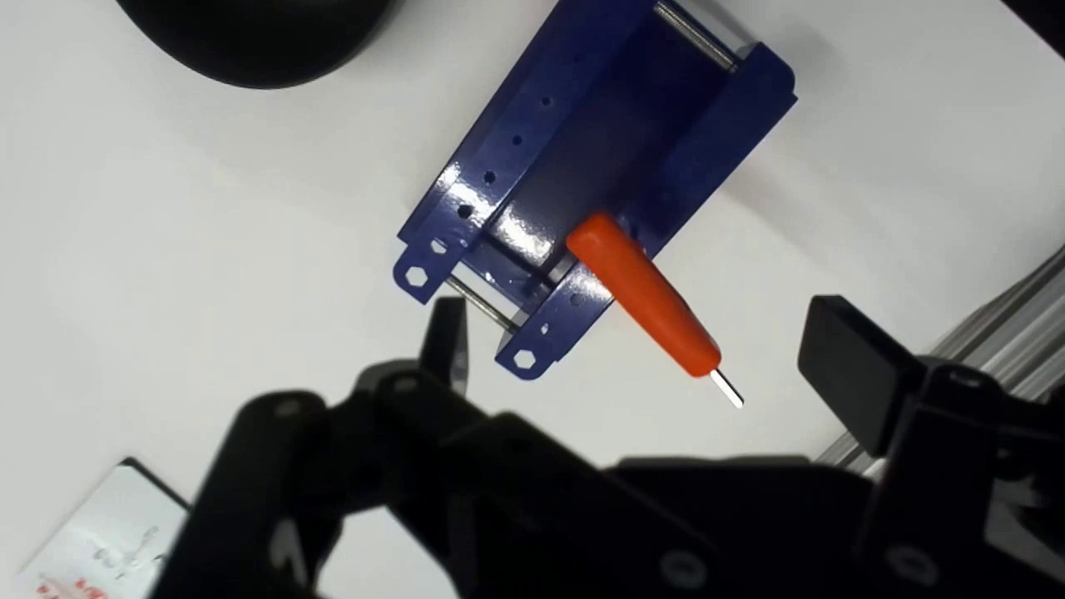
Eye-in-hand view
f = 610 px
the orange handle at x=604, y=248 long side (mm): 87
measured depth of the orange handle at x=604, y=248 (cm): 26.1
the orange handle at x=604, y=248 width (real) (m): 0.022
